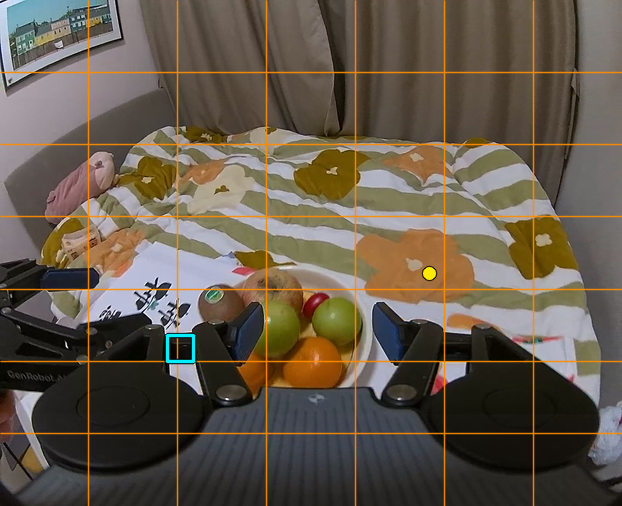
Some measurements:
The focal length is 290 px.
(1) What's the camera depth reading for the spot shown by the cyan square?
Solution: 8.4 centimetres
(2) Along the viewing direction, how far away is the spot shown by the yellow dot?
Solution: 59.8 centimetres
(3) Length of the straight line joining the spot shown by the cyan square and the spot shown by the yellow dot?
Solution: 59.5 centimetres
